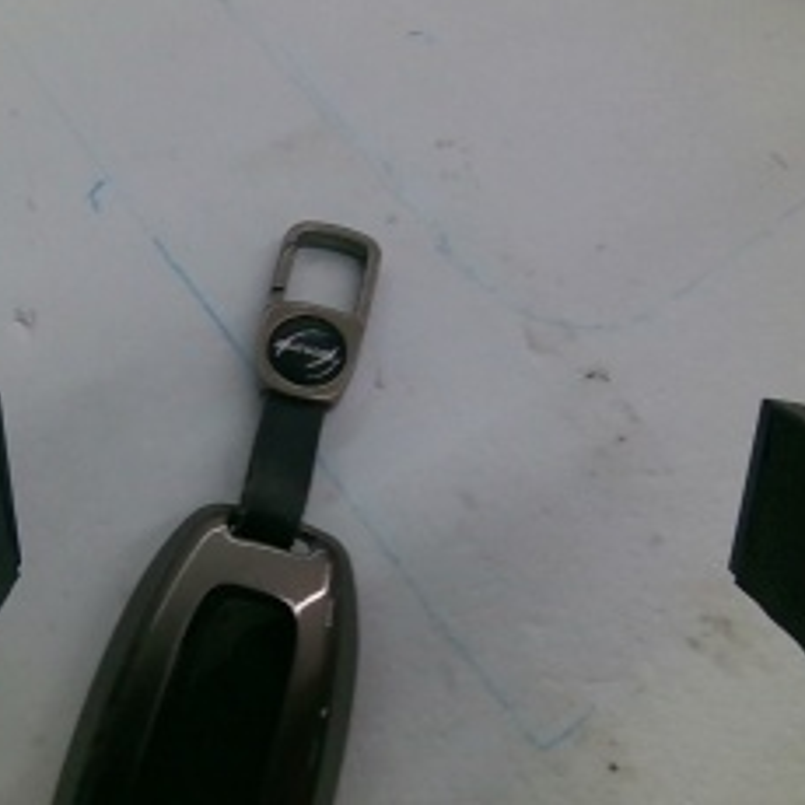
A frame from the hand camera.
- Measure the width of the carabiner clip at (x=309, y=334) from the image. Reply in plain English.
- I'd estimate 0.8 inches.
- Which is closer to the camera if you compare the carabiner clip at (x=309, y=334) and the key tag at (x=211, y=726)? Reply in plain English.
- The key tag, it seems.
